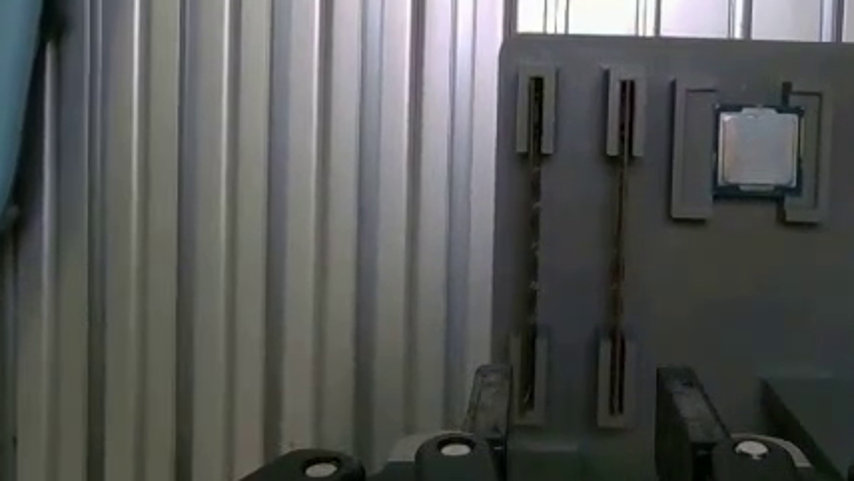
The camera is 34.0 cm above the table.
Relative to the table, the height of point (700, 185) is 1.8 cm.
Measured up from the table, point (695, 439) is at 22.5 cm.
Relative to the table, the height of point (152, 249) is 0.0 cm.
